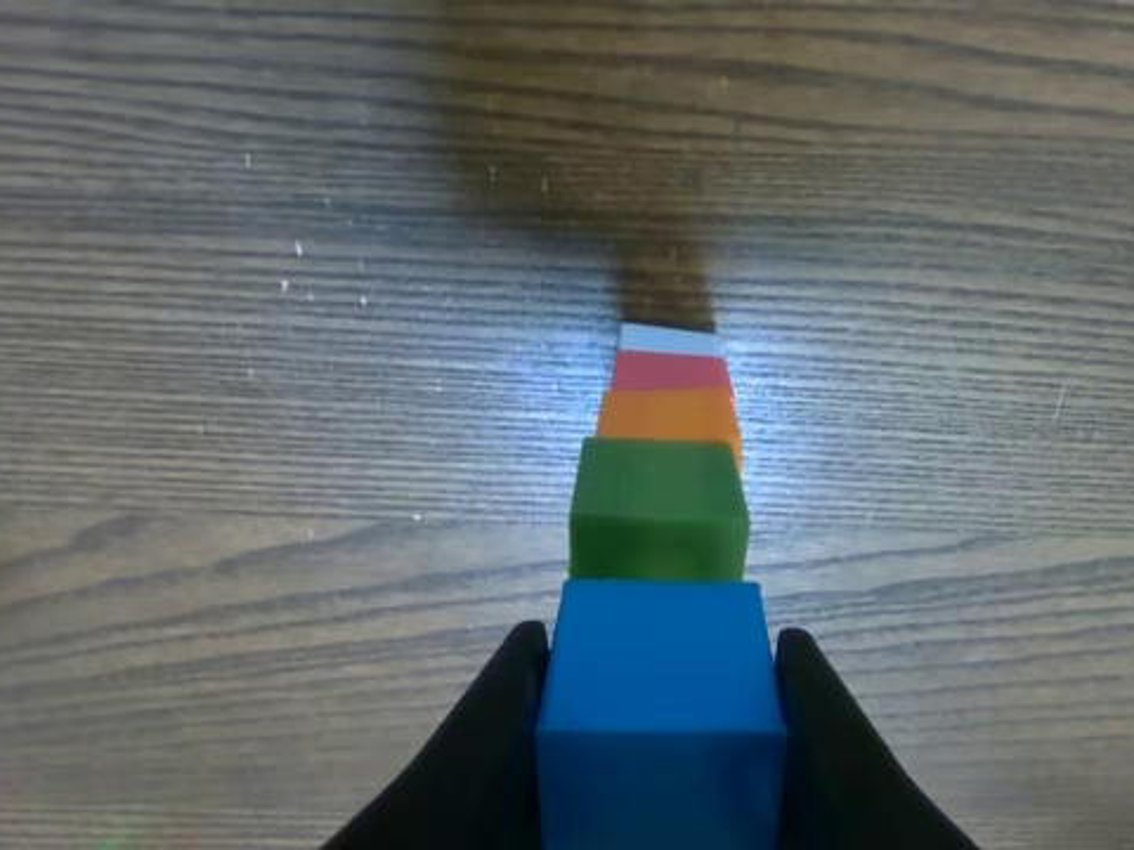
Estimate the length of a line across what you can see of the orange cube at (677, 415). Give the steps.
Real size ≈ 2.7 cm
Endpoints: (603, 399), (737, 428)
Size in pixels = √((737 − 603)² + (428 − 399)²) = 137 px
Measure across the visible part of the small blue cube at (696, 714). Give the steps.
Real size ≈ 2.4 cm
Endpoints: (542, 714), (780, 714)
Size in pixels = 780 − 542 = 238 px
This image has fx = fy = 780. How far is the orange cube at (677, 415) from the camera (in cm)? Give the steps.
Depth = focal length × real size ÷ size in pixels = 780 × 2.7 ÷ 137 = 15.4 cm
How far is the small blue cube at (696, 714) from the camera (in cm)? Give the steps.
Depth = focal length × real size ÷ size in pixels = 780 × 2.4 ÷ 238 = 7.9 cm
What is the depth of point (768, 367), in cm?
21.0
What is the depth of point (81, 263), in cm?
19.8
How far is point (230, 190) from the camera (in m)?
0.191
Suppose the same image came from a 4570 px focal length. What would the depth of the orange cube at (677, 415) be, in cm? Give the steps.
Depth = focal length × real size ÷ size in pixels = 4570 × 2.7 ÷ 137 = 90.1 cm
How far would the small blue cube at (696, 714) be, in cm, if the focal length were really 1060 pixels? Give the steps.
Depth = focal length × real size ÷ size in pixels = 1060 × 2.4 ÷ 238 = 10.7 cm
